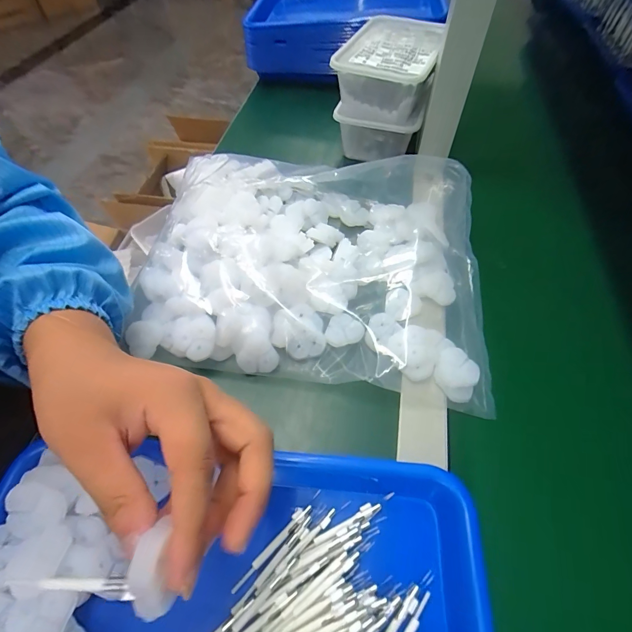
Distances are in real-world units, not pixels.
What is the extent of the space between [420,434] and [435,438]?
0.043 ft

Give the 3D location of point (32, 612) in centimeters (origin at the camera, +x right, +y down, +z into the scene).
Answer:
(-16.8, 17.6, 20.7)

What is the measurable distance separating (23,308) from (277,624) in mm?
255

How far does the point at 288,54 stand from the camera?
0.589 metres

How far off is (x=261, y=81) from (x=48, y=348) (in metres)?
0.593

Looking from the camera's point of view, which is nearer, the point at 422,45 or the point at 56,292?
the point at 56,292

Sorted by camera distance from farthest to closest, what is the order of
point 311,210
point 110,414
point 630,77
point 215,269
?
point 630,77, point 311,210, point 215,269, point 110,414

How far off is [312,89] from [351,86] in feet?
0.772

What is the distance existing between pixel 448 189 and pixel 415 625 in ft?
1.351

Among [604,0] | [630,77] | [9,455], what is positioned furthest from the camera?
[604,0]

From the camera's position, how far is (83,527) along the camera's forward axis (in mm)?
233

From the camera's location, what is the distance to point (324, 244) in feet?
1.284

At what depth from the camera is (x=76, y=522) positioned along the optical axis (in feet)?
0.767

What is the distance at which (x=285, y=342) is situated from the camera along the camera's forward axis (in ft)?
1.070

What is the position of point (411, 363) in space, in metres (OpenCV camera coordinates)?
(0.085, 0.042, 0.310)

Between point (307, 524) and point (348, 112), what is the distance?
465mm

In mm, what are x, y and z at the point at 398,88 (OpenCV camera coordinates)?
(95, -263, 403)

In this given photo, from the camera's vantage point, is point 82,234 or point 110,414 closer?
point 110,414

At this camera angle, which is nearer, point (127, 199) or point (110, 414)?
point (110, 414)

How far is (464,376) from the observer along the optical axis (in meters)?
0.304

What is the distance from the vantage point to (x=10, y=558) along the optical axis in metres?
0.224

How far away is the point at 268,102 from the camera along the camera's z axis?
2.095 ft

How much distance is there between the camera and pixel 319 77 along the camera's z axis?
582 millimetres
